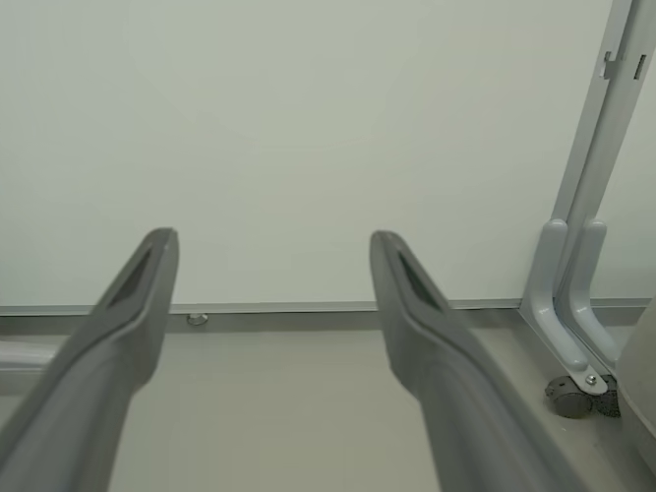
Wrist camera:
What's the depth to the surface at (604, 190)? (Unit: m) 0.814 meters
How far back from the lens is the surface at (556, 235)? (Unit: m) 0.834 meters
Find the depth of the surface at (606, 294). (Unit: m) 0.928 meters
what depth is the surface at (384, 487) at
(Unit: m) 0.651 meters
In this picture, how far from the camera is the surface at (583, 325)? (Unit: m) 0.860 meters
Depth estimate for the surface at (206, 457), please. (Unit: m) 0.654 meters
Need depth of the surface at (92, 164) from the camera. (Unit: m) 0.655 meters
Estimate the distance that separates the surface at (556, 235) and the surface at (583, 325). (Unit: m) 0.159 meters
